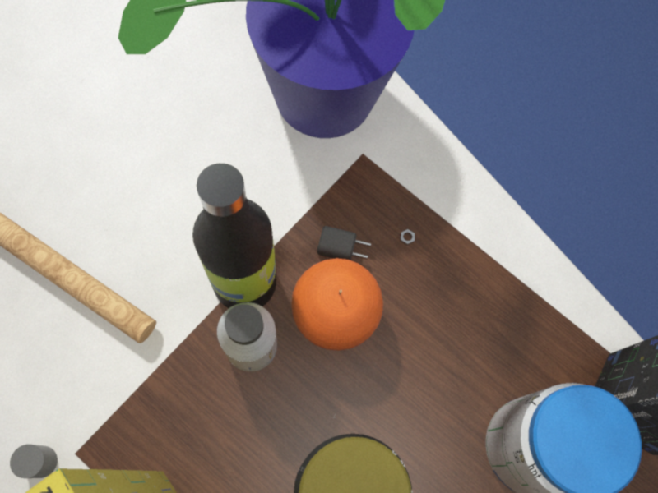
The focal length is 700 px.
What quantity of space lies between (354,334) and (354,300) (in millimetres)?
29

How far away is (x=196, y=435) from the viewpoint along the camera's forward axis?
2.014 ft

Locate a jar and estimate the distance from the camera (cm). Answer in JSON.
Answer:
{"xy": [564, 442], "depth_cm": 50.3}

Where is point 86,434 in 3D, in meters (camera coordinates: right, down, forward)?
(-0.211, 0.164, 0.611)

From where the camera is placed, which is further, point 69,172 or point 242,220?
point 69,172

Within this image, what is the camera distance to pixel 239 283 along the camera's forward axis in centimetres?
55.4

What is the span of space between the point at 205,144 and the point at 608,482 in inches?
18.42

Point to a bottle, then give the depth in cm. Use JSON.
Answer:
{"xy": [234, 238], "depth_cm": 48.9}

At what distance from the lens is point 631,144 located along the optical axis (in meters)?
1.495

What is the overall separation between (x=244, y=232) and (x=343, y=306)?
5.11 inches

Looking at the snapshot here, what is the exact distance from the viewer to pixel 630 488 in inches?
24.32

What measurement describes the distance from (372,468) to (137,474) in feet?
0.547

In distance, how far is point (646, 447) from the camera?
0.618 m

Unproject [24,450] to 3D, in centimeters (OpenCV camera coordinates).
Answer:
(-24.8, 16.7, 57.1)

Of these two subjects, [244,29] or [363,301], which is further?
[244,29]

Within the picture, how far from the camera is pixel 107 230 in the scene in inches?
26.34

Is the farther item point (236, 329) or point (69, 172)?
point (69, 172)

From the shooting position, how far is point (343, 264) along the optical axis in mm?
602

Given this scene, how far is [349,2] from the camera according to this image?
1.990ft

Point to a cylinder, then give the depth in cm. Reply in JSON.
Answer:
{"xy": [33, 461], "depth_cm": 56.8}
